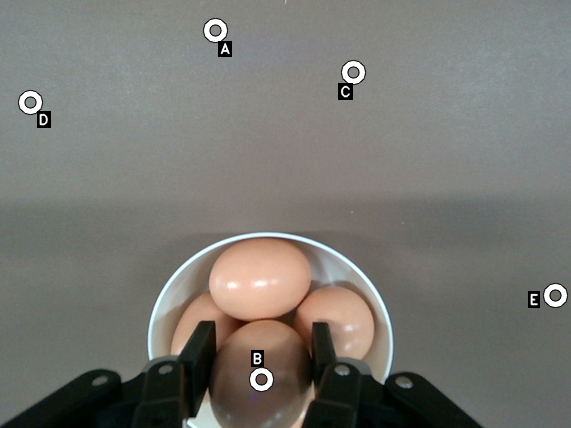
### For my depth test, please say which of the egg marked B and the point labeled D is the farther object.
The point labeled D.

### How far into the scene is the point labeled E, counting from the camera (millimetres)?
209 mm.

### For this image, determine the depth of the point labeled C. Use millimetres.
186 mm.

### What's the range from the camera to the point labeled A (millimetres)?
182 mm.

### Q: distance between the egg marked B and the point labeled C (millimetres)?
157 mm.

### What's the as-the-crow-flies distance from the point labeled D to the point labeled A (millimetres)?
110 mm.

